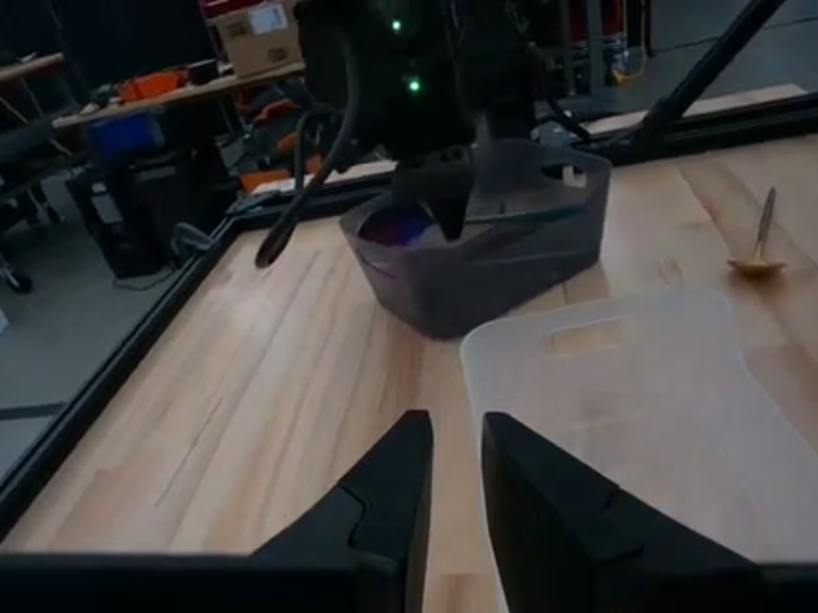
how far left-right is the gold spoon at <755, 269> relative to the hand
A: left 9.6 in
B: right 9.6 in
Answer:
B: right 9.6 in
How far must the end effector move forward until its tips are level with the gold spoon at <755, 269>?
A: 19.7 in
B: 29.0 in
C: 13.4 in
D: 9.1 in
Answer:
C: 13.4 in
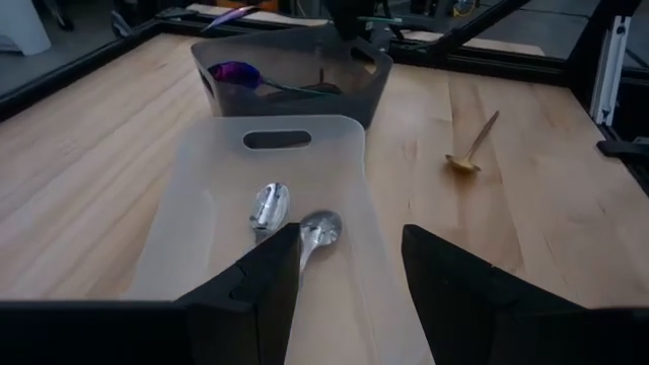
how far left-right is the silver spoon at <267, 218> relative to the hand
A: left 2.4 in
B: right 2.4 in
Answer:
A: left 2.4 in
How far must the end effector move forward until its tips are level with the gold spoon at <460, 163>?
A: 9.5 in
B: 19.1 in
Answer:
A: 9.5 in
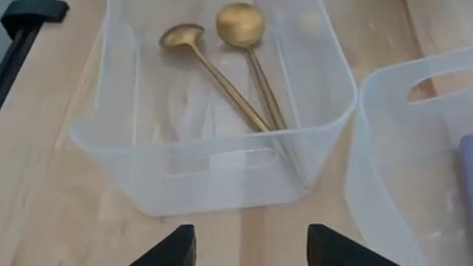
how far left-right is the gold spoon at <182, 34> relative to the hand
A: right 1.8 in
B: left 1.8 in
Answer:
B: left 1.8 in
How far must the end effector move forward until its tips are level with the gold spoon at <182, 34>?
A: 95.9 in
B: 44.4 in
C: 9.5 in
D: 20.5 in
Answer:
C: 9.5 in
